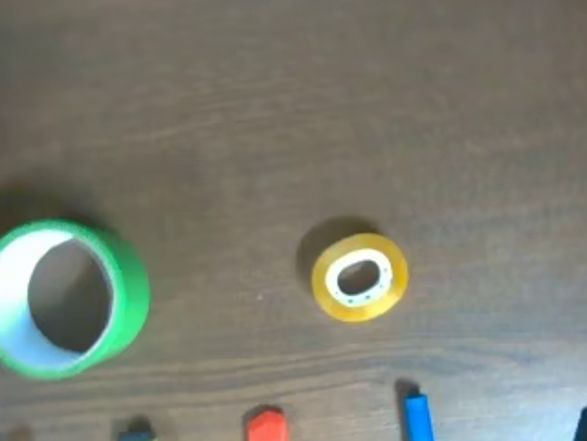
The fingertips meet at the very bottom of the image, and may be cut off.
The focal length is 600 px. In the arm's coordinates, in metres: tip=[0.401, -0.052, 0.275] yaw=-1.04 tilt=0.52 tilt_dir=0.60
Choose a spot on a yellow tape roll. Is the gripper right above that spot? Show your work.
Yellow tape roll: pixel (354, 307)
Spot straight below the gripper: (309, 312)
Error right in the image ≈ 0.028 m
Error up in the image ≈ 0.004 m
Image right, in the arm's axes = (cos(yaw), sin(yaw)) = (cos(-1.04), sin(-1.04)) = (0.506, -0.862)
Image up, in the arm's axes = (-sin(yaw), cos(yaw)) = (0.862, 0.506)
Move = error right * image right + error up * image up = 0.028 * (0.506, -0.862) + 0.004 * (0.862, 0.506) = (0.018, -0.022) m
Target = tip + move = (0.401, -0.052) + (0.018, -0.022) = (0.419, -0.074) m
Length of the move = sqrt(0.018^2 + (-0.022)^2) = 0.028 m
Lined up (within 0.02 m)? 0.028 >= 0.02, so no
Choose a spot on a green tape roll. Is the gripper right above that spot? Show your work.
Green tape roll: pixel (15, 340)
Spot straight below the gripper: (309, 312)
Error right in the image ≈ -0.175 m
Error up in the image ≈ -0.017 m
Image right, in the arm's axes = (cos(yaw), sin(yaw)) = (cos(-1.04), sin(-1.04)) = (0.506, -0.862)
Image up, in the arm's axes = (-sin(yaw), cos(yaw)) = (0.862, 0.506)
Move = error right * image right + error up * image up = -0.175 * (0.506, -0.862) + (-0.017) * (0.862, 0.506) = (-0.103, 0.142) m
Target = tip + move = (0.401, -0.052) + (-0.103, 0.142) = (0.298, 0.090) m
Length of the move = sqrt((-0.103)^2 + 0.142^2) = 0.175 m
Lined up (within 0.02 m)? 0.175 >= 0.02, so no
